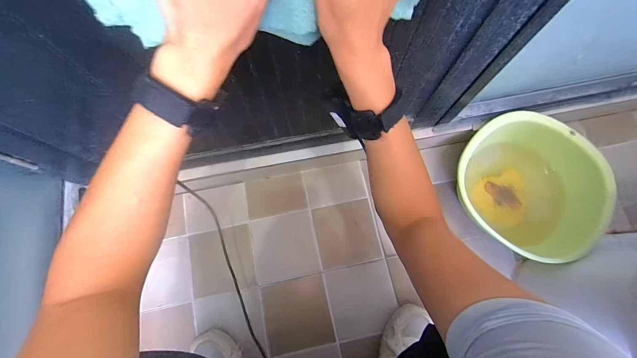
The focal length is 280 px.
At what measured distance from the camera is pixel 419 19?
12.70 inches

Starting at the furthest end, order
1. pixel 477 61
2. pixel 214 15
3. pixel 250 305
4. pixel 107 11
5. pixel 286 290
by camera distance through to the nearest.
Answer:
1. pixel 286 290
2. pixel 250 305
3. pixel 477 61
4. pixel 107 11
5. pixel 214 15

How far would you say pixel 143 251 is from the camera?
245mm

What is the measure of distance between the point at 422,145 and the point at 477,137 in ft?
0.436

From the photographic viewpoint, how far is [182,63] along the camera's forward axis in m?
0.219

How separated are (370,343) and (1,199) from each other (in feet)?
2.328

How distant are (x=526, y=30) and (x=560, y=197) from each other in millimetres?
391

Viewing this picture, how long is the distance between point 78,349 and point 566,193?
772 mm

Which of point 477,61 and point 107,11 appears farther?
point 477,61

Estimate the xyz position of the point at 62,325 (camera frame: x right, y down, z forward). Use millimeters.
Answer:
(-185, 106, 199)

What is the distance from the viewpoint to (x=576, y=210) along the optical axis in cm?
54.7

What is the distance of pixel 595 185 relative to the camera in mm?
525

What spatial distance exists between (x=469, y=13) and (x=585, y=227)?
49.8 centimetres

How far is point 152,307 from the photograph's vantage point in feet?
1.924

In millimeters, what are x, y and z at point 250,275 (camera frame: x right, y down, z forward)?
(-154, 219, 624)

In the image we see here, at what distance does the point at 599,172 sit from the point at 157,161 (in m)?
0.741

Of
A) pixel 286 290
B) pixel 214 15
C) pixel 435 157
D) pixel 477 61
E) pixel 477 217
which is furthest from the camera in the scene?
pixel 286 290

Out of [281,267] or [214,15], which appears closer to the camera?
[214,15]

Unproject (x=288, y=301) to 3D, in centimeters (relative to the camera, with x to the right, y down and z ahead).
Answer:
(-8.7, 35.9, 80.7)

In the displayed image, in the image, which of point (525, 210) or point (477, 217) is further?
point (525, 210)

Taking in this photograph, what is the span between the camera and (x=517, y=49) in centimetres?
39.3

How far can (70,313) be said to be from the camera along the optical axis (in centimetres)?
20.4

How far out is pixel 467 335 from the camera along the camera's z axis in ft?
0.685
